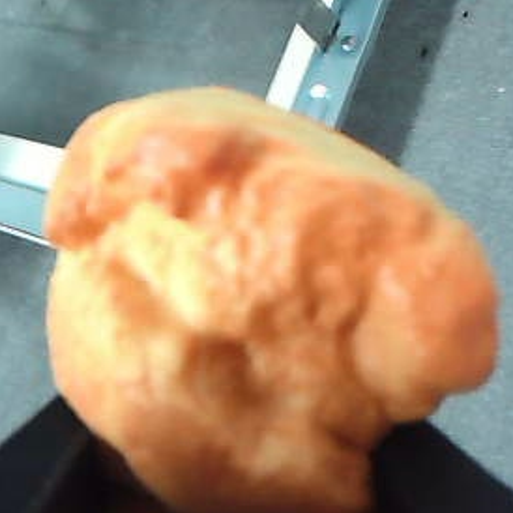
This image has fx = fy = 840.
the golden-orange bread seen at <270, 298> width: 4.4 cm
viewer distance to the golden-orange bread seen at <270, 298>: 8.1 cm
